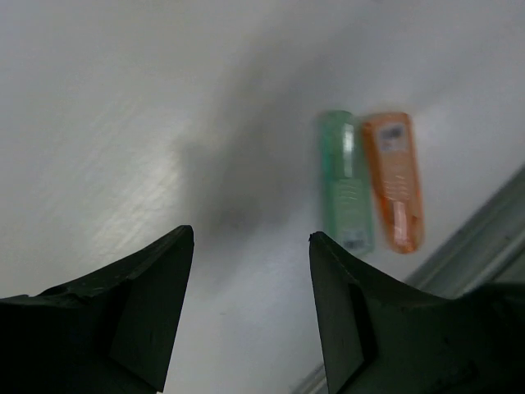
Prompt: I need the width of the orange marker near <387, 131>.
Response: around 0.025 m

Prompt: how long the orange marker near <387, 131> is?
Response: around 0.085 m

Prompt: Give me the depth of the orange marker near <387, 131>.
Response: around 0.176 m

